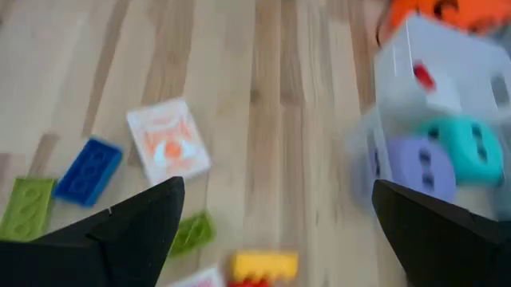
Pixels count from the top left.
Operator: Which sideways nudge to the purple die at [421, 166] is the risky one with the green brick at [25, 214] nearby, right or left from the camera's view?
Robot: left
Operator: Seen from the camera, does reaching the green brick at [25, 214] from its right put the hand between the purple die at [421, 166] and the green brick at [25, 214]?
Robot: yes
